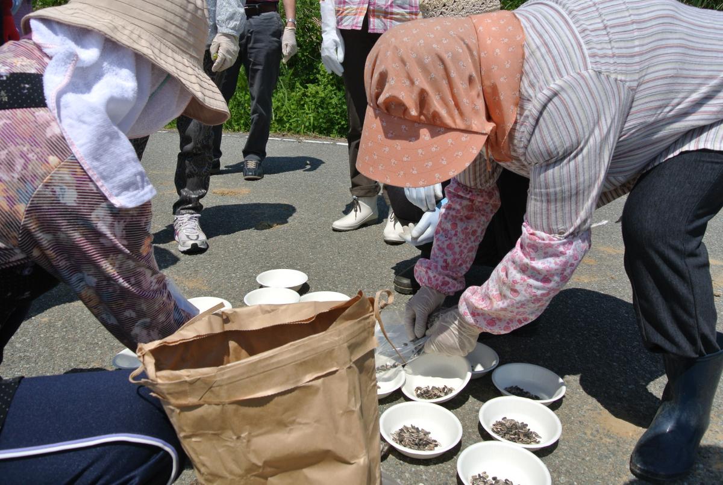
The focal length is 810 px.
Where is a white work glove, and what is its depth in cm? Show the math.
Location: (451, 334)
Endpoints: (427, 334), (478, 334)
Apparent size = 478 − 427 = 51 px
Physical size ≈ 9.9 cm
Distance = focal length × physical size / apparent size = 810 × 9.9 / 51 = 157.2 cm
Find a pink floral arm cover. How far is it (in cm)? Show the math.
Location: (524, 281)
Endpoints: (470, 323), (589, 231)
Apparent size = √((589 − 470)² + (323 − 231)²) = 150 px
Physical size ≈ 25.4 cm
Distance = focal length × physical size / apparent size = 810 × 25.4 / 150 = 137.2 cm
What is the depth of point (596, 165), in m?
1.297
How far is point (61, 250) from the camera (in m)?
1.145
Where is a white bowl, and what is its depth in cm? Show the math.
Location: (423, 420)
Endpoints: (379, 419), (461, 433)
Apparent size = √((461 − 379)² + (433 − 419)²) = 83 px
Physical size ≈ 15.8 cm
Distance = focal length × physical size / apparent size = 810 × 15.8 / 83 = 154.2 cm
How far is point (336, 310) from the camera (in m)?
1.211
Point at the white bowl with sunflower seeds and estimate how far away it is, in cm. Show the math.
Location: (523, 416)
Endpoints: (480, 408), (561, 432)
Apparent size = √((561 − 480)² + (432 − 408)²) = 84 px
Physical size ≈ 16.1 cm
Distance = focal length × physical size / apparent size = 810 × 16.1 / 84 = 155.3 cm
